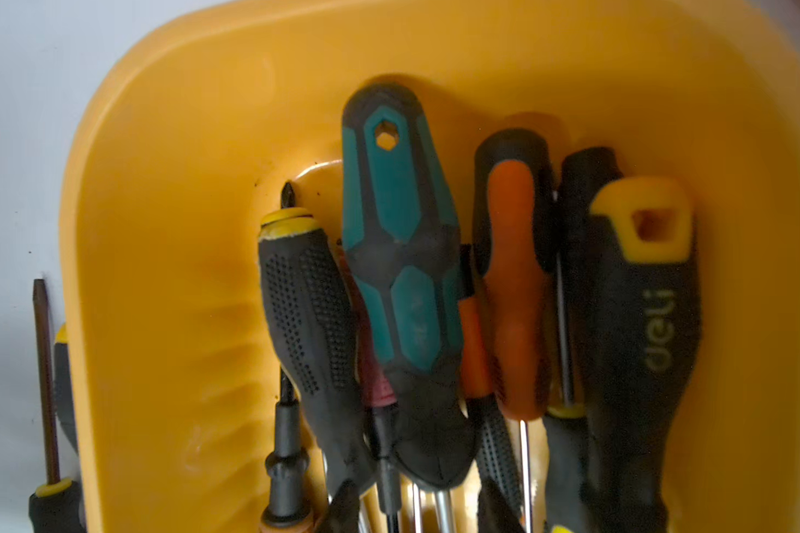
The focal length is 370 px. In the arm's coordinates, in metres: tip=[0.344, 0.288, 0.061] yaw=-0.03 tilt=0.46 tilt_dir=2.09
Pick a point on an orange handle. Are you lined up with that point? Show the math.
Orange handle: at (512, 282)
Where the gripper would land: (425, 467)
Error right in the picture ≈ 0.023 m
Error up in the picture ≈ 0.052 m
Picture right, in the arm's axes = (cos(yaw), sin(yaw)) = (cos(-0.03), sin(-0.03)) = (1.000, -0.030)
Picture up, in the arm's axes = (-sin(yaw), cos(yaw)) = (0.030, 1.000)
Move = error right × picture right + error up × picture up = 0.023 × (1.000, -0.030) + 0.052 × (0.030, 1.000) = (0.025, 0.051) m
New position = tip + move = (0.344, 0.288) + (0.025, 0.051) = (0.369, 0.339) m
Distance to move = √(0.025² + 0.051²) = 0.057 m
Lined up (within 0.02 m)? 0.057 ≥ 0.02, so no
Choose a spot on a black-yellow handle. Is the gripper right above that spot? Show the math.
Black-yellow handle: at (306, 315)
Where the gripper would land: (425, 467)
Error right in the picture ≈ -0.031 m
Error up in the picture ≈ 0.043 m
Picture right, in the arm's axes = (cos(yaw), sin(yaw)) = (cos(-0.03), sin(-0.03)) = (1.000, -0.030)
Picture up, in the arm's axes = (-sin(yaw), cos(yaw)) = (0.030, 1.000)
Move = error right × picture right + error up × picture up = -0.031 × (1.000, -0.030) + 0.043 × (0.030, 1.000) = (-0.030, 0.044) m
New position = tip + move = (0.344, 0.288) + (-0.030, 0.044) = (0.314, 0.332) m
Distance to move = √((-0.030)² + 0.044²) = 0.053 m
Lined up (within 0.02 m)? 0.053 ≥ 0.02, so no
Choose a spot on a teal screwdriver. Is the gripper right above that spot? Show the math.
Teal screwdriver: at (398, 282)
Where the gripper would land: (425, 467)
Error right in the picture ≈ -0.005 m
Error up in the picture ≈ 0.053 m
Picture right, in the arm's axes = (cos(yaw), sin(yaw)) = (cos(-0.03), sin(-0.03)) = (1.000, -0.030)
Picture up, in the arm's axes = (-sin(yaw), cos(yaw)) = (0.030, 1.000)
Move = error right × picture right + error up × picture up = -0.005 × (1.000, -0.030) + 0.053 × (0.030, 1.000) = (-0.003, 0.053) m
New position = tip + move = (0.344, 0.288) + (-0.003, 0.053) = (0.341, 0.341) m
Distance to move = √((-0.003)² + 0.053²) = 0.053 m
Lined up (within 0.02 m)? 0.053 ≥ 0.02, so no
